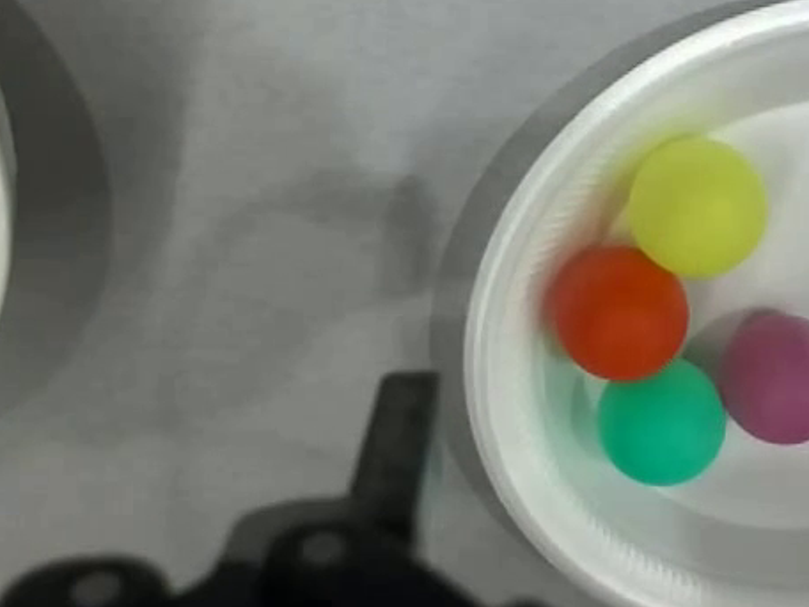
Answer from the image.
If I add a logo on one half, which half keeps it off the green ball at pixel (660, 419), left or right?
Left
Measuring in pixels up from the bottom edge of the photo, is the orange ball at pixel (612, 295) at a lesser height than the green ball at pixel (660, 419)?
No
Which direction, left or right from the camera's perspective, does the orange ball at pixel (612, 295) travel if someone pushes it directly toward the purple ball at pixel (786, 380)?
Right
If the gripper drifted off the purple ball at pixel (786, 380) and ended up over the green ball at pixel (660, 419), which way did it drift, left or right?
Left
